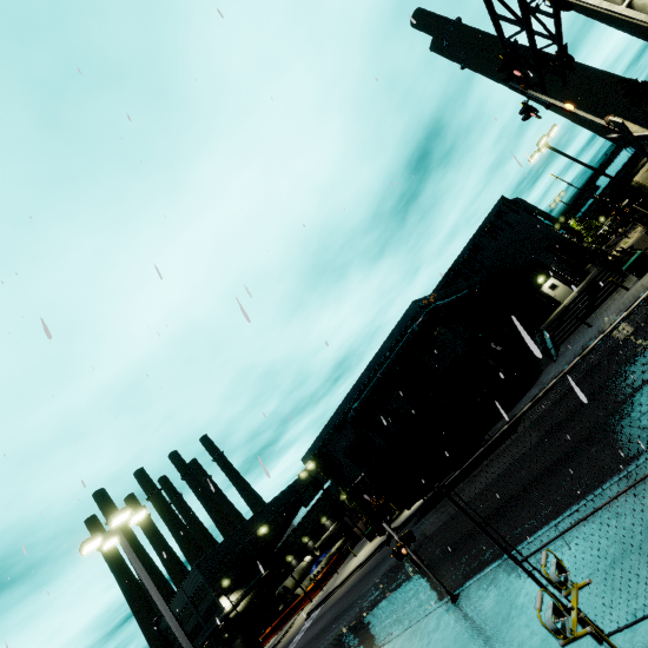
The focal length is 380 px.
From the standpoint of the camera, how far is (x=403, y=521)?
3126cm

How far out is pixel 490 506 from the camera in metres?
16.4

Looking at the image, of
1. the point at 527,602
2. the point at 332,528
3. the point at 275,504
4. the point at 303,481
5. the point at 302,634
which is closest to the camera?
the point at 527,602

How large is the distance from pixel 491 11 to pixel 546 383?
2172 cm

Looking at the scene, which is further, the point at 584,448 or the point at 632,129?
the point at 584,448

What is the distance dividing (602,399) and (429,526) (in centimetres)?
1367

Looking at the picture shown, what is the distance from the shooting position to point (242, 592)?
58807 millimetres

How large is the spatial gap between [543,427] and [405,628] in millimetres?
10945

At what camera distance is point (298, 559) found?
59467mm

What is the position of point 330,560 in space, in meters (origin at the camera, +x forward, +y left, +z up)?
(49.46, -0.78, -30.64)

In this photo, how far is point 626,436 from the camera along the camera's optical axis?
10.8 metres

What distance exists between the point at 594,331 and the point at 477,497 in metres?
13.0

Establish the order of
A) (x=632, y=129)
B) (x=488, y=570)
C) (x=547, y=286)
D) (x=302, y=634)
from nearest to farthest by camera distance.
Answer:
(x=632, y=129) → (x=488, y=570) → (x=302, y=634) → (x=547, y=286)

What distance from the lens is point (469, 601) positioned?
10.7m

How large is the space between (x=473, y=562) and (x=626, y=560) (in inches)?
307

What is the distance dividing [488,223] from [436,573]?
163 feet

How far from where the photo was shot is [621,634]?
5.76 metres

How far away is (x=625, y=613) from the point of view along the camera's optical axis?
5.99 meters

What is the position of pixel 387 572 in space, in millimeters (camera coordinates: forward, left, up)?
(23913, -3912, -15497)

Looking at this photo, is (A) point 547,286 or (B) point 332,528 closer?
(A) point 547,286

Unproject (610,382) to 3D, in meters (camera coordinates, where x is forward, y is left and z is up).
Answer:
(15.24, -11.38, -2.31)

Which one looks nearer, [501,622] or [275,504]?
[501,622]

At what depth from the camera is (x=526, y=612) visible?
8.15m
